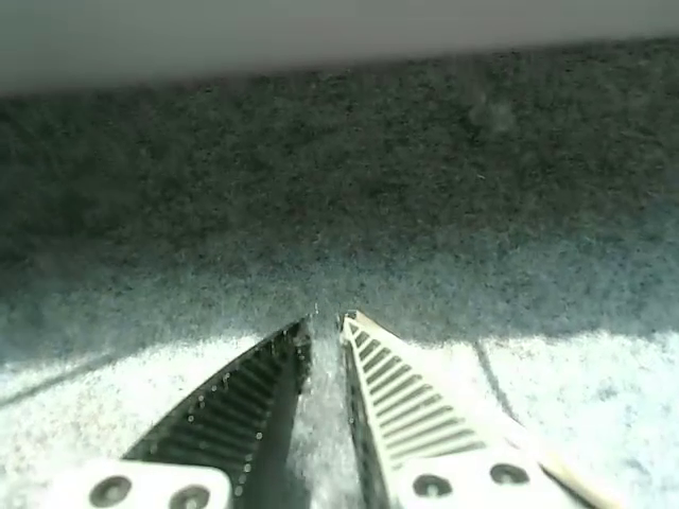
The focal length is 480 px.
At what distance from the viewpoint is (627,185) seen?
18.8cm

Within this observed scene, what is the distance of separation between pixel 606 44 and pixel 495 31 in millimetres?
60

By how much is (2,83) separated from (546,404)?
9.48 inches

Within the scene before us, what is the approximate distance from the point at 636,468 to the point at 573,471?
18mm

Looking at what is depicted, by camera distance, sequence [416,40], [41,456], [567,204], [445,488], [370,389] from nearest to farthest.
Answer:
1. [445,488]
2. [370,389]
3. [41,456]
4. [567,204]
5. [416,40]

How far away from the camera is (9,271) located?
0.544ft

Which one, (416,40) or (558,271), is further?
(416,40)

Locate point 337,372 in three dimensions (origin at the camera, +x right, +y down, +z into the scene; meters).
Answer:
(-0.001, 0.037, 0.149)

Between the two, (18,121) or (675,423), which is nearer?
(675,423)

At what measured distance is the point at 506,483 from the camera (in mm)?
75

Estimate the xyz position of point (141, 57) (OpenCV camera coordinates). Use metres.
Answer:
(-0.084, -0.083, 0.203)

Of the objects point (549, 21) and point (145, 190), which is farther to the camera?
point (549, 21)

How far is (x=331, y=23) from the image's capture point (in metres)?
0.20

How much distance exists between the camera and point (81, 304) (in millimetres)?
160

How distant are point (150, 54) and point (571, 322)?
194mm

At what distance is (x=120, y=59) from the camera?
202 millimetres

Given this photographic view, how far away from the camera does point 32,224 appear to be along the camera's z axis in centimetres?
17.6

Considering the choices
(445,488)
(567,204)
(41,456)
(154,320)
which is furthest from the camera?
(567,204)

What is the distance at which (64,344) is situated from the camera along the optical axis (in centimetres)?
15.3

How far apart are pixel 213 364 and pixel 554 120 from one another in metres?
0.17

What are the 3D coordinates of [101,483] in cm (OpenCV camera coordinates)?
(-3.6, 3.5, 7.3)

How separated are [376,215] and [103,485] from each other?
0.13 meters

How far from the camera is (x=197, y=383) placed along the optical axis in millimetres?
146
